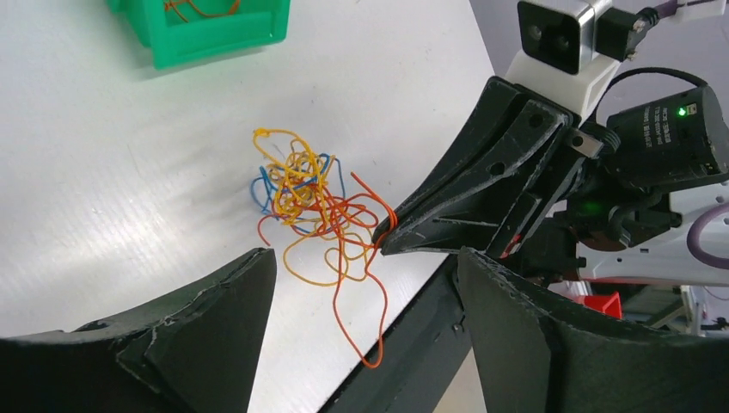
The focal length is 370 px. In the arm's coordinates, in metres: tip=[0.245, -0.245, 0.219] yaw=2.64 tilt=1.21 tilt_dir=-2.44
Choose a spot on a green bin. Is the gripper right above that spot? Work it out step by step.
Green bin: pixel (183, 42)
Spot straight below the gripper: (195, 267)
Error right in the image ≈ -0.037 m
Error up in the image ≈ 0.154 m
Image right, in the arm's axes = (cos(yaw), sin(yaw)) = (cos(2.64), sin(2.64)) = (-0.877, 0.481)
Image up, in the arm's axes = (-sin(yaw), cos(yaw)) = (-0.481, -0.877)
Move = error right * image right + error up * image up = -0.037 * (-0.877, 0.481) + 0.154 * (-0.481, -0.877) = (-0.042, -0.153) m
Goal = tip + move = (0.245, -0.245) + (-0.042, -0.153) = (0.203, -0.398) m
Length of the move = sqrt((-0.042)^2 + (-0.153)^2) = 0.159 m
Lined up (within 0.02 m)? 0.159 >= 0.02, so no
